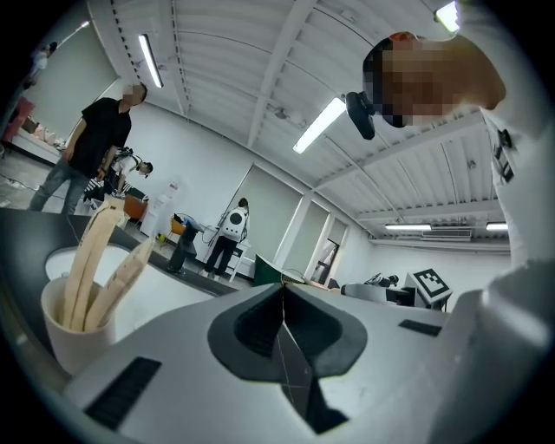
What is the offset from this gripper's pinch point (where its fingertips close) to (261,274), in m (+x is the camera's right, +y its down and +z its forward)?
(-0.368, 0.952, 2.232)

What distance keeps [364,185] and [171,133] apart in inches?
183.01

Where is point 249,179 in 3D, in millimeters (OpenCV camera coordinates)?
(-750, -1006, 3008)

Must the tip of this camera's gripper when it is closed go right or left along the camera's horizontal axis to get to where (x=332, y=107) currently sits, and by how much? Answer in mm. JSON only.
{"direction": "right", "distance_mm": 566}

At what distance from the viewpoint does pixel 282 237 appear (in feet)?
10.747

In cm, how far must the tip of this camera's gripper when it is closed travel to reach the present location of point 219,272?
228.6

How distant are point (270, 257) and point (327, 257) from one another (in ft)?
6.059

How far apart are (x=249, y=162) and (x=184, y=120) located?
2.078 metres

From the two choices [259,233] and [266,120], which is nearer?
[266,120]

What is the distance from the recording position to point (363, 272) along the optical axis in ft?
13.698

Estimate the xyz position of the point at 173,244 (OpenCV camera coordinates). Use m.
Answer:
(-2.170, 0.489, 2.213)

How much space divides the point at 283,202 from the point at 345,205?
5.993 feet

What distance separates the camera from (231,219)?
193.2 centimetres

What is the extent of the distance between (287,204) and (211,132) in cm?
265.9

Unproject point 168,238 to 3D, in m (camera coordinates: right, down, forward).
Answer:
(-2.280, 0.348, 2.184)

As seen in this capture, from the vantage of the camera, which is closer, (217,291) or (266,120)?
(217,291)

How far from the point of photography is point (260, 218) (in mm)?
3091

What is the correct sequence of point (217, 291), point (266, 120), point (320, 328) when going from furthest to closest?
1. point (266, 120)
2. point (217, 291)
3. point (320, 328)

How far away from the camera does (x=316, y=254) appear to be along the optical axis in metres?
3.546

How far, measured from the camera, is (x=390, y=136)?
1306mm

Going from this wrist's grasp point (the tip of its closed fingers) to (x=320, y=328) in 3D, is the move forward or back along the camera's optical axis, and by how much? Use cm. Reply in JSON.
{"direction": "back", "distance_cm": 3.5}

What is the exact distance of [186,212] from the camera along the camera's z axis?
2433 mm

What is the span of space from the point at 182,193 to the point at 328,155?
308.9cm

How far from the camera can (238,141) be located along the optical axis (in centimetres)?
265.3

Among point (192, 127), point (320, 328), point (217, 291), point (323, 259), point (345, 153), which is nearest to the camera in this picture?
point (320, 328)

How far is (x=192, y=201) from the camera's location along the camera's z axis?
248.3cm

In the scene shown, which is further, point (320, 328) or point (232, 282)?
point (232, 282)
